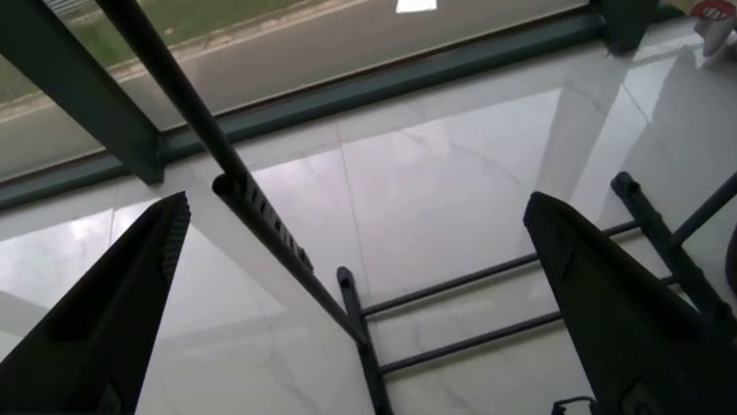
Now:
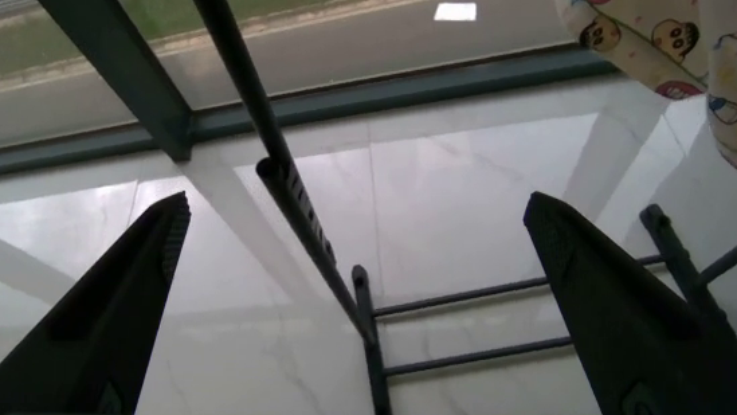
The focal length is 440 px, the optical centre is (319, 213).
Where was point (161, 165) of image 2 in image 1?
[135, 190]
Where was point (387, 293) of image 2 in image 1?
[374, 291]
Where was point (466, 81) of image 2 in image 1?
[429, 71]
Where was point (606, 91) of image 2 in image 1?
[566, 67]
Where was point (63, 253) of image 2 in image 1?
[46, 289]
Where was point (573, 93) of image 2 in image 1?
[535, 71]
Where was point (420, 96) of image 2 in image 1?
[386, 91]
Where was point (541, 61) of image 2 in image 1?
[500, 43]
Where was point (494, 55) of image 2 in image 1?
[454, 43]
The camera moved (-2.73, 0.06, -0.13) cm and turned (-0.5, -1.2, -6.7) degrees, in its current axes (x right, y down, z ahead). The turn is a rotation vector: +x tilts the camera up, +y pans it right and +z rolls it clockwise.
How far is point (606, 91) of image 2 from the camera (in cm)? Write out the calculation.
Match in image 1: (566, 67)
Lens distortion: small
With the camera's turn undone = (566, 67) rotated by (0.5, 1.2, 6.7) degrees = (595, 92)
Shift in x = 595 - 606 = -11 px
Pixels from centre = 595 - 319 = 276 px
Depth = (focal length · move right - pixels from centre · move ahead) / shift = (440 · (-2.73) - 276 · (-0.13)) / (-11) = (-1201.2 - (-35.88)) / (-11) = -1165.32 / (-11) = 105.9 cm
